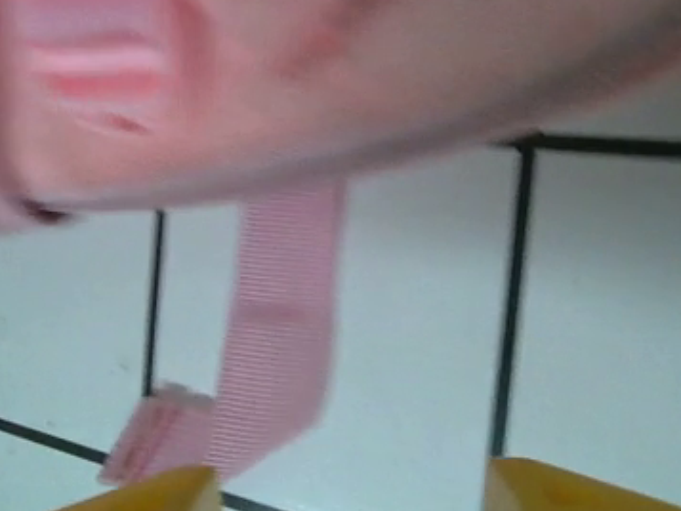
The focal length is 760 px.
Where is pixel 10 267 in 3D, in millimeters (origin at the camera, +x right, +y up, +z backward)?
(-104, -4, -236)

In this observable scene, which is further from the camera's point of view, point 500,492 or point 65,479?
point 65,479

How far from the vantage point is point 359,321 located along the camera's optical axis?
0.601ft

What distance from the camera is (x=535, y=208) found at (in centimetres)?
16.4

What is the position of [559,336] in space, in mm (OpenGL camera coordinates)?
(47, -17, -163)

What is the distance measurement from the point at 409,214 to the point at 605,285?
1.82 inches

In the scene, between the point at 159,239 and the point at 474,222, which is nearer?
the point at 474,222

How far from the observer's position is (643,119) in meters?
0.153

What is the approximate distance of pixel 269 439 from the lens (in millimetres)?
195

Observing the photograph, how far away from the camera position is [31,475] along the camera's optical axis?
23.5 cm

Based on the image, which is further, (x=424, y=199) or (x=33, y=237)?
(x=33, y=237)

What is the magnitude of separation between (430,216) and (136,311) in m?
0.091

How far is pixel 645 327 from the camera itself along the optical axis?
15.5 centimetres

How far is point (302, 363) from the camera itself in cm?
18.6

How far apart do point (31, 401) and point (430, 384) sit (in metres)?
0.131

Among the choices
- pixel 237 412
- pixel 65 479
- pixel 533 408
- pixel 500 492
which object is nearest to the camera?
pixel 500 492

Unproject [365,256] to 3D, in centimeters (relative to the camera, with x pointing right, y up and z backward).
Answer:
(0.6, 0.0, -18.2)

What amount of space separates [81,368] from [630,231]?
6.21 inches

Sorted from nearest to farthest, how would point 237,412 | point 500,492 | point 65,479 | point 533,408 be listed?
point 500,492 < point 533,408 < point 237,412 < point 65,479

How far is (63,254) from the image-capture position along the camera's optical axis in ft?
0.739

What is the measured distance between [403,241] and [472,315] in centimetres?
2.3

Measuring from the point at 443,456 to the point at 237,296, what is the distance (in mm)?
66

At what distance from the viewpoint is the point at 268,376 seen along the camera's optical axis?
191 millimetres
